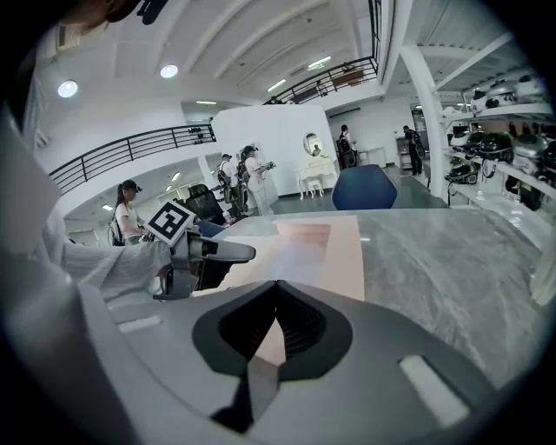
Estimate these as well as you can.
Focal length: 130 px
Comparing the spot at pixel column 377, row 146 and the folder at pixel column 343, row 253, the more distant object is the spot at pixel column 377, row 146.
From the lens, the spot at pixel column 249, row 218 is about 77cm away.
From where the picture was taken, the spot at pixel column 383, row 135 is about 323cm away.
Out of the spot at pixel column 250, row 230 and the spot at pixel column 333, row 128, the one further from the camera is the spot at pixel column 333, row 128.
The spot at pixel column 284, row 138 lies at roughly 315cm from the camera.
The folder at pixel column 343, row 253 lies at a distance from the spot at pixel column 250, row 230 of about 44cm.
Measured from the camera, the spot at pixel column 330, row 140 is 265cm away.
